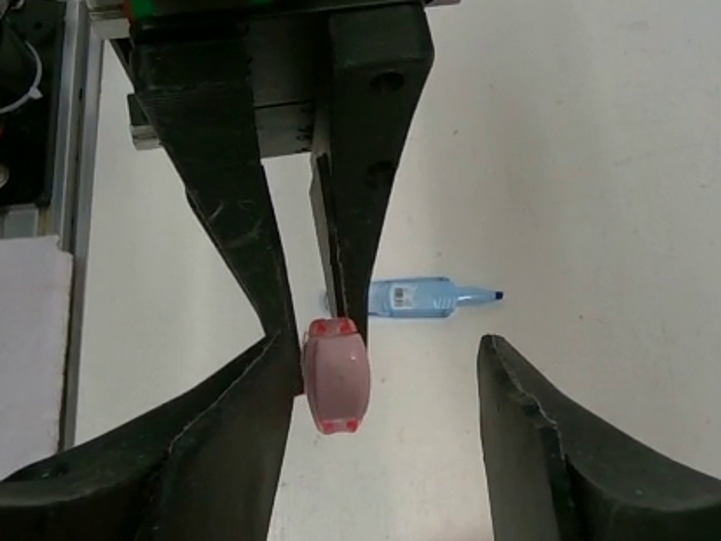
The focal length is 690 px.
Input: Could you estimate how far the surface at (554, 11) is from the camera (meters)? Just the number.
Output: 0.524
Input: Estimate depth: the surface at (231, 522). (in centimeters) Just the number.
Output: 10.0
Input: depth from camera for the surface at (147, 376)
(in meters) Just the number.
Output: 0.460
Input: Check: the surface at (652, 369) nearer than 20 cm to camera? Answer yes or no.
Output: no
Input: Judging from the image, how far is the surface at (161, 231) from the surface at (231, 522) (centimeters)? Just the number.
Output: 41.4
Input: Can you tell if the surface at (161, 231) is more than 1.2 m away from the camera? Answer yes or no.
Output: no
